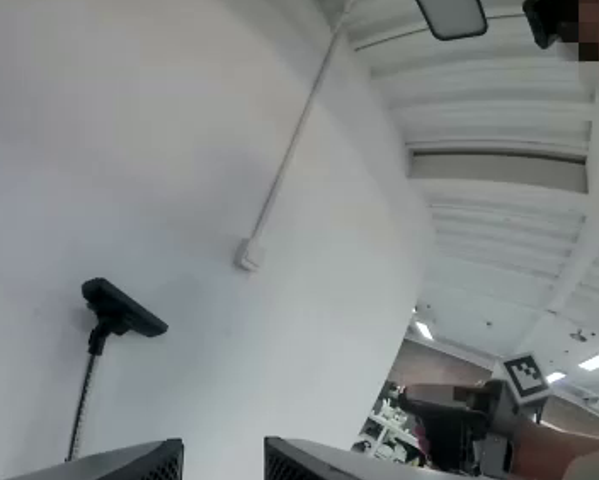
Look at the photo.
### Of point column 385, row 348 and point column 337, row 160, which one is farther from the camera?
point column 385, row 348

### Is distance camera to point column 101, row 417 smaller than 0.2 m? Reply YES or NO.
NO

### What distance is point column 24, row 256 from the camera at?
0.38 m

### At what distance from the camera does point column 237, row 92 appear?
0.84 m

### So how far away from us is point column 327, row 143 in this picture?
1.20 m

